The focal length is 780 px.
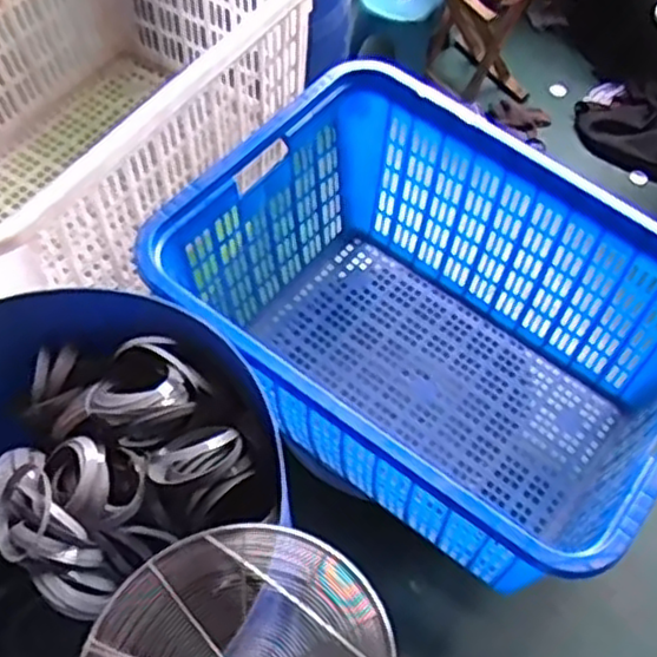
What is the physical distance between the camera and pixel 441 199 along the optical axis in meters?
1.377

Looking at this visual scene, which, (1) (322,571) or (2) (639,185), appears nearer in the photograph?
(1) (322,571)

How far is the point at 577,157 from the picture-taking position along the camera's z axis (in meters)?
1.776

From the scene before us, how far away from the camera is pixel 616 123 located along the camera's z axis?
68.73 inches

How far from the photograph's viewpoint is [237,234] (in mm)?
1300

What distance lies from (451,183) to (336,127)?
21.8 centimetres

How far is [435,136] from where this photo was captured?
1.290 m

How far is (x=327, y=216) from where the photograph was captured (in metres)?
1.476

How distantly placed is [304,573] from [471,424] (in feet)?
2.135

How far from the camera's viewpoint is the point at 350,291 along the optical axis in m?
1.513

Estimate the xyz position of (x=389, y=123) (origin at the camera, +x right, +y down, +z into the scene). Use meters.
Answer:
(0.108, -0.348, 1.336)

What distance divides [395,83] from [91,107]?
2.130ft

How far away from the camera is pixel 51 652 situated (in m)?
1.158

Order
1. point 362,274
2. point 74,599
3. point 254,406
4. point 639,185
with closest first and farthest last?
point 74,599
point 254,406
point 362,274
point 639,185

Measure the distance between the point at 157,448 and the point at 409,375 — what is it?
0.570 m

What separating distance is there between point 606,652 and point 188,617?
771mm

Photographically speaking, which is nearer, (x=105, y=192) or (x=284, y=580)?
(x=284, y=580)

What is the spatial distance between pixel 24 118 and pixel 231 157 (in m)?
0.555

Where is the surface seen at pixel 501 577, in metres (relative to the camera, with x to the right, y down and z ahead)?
(0.282, 0.403, 1.214)

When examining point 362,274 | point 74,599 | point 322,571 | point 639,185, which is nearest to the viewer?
point 322,571

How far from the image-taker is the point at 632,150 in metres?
1.672

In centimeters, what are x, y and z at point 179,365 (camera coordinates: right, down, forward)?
(-18.6, 4.8, 101.4)

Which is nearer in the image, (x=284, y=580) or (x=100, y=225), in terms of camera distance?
(x=284, y=580)
